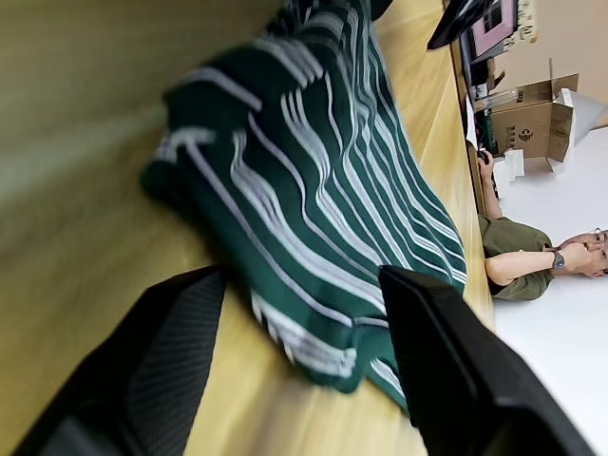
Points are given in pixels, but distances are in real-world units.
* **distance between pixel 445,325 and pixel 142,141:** 95 millimeters
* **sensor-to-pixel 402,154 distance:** 253 millimeters
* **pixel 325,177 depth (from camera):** 143 millimeters
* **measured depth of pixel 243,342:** 103 millimeters
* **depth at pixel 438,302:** 67 millimeters
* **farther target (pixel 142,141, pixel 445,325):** Pixel 142,141
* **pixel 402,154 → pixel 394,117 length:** 32 millimeters
